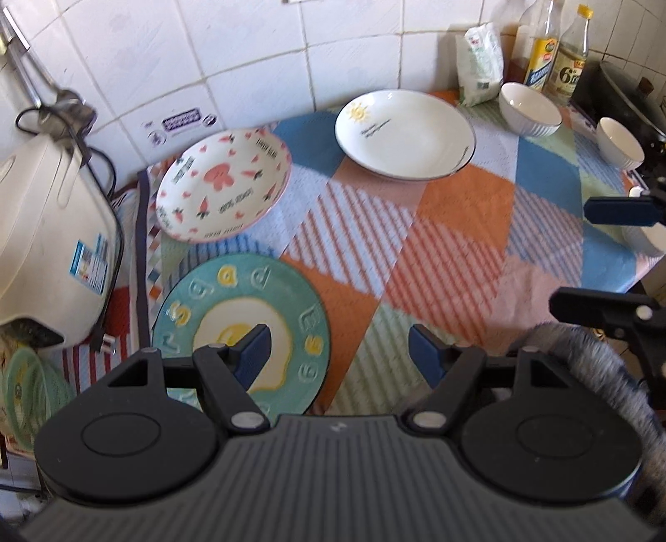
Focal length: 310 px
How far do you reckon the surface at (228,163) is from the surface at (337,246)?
roughly 22.1 cm

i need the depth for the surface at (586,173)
roughly 39.7 cm

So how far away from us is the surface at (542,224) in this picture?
roughly 35.8 cm

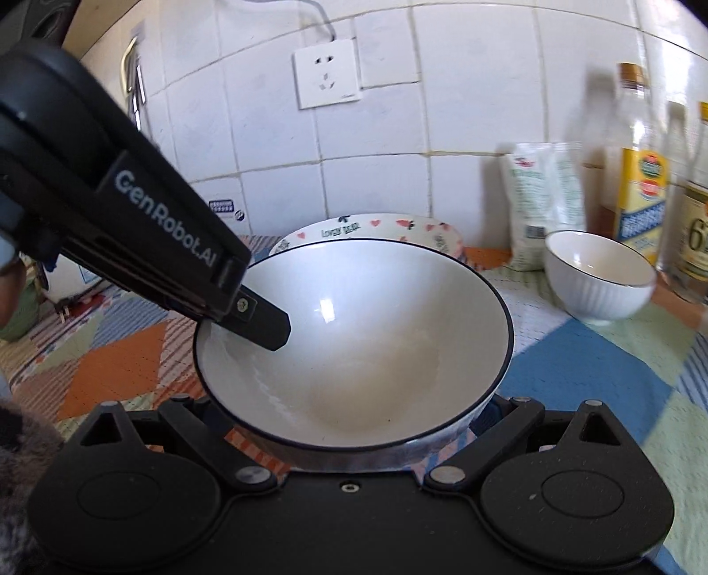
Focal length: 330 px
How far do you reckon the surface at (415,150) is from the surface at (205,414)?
roughly 39.5 cm

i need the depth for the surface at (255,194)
roughly 50.6 cm

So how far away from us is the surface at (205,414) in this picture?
roughly 9.1 cm

